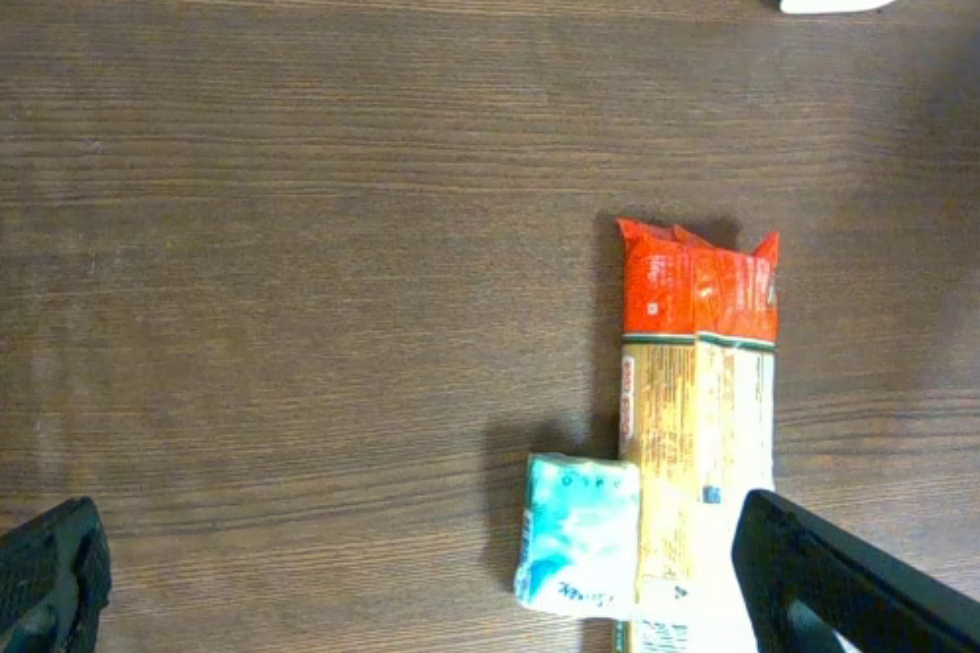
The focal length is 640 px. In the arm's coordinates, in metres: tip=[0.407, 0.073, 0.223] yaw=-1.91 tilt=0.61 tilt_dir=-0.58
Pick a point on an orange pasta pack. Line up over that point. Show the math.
Orange pasta pack: at (701, 292)
Where the gripper would land: (348, 430)
Error right in the image ≈ 0.179 m
Error up in the image ≈ 0.073 m
Image right, in the arm's axes = (cos(yaw), sin(yaw)) = (cos(-1.91), sin(-1.91)) = (-0.333, -0.943)
Image up, in the arm's axes = (-sin(yaw), cos(yaw)) = (0.943, -0.333)
Move = error right × image right + error up × image up = 0.179 × (-0.333, -0.943) + 0.073 × (0.943, -0.333) = (0.009, -0.193) m
New position = tip + move = (0.407, 0.073) + (0.009, -0.193) = (0.416, -0.120) m
Distance to move = √(0.009² + (-0.193)²) = 0.193 m
Lined up to begin with (within 0.02 m)? 0.193 ≥ 0.02, so no
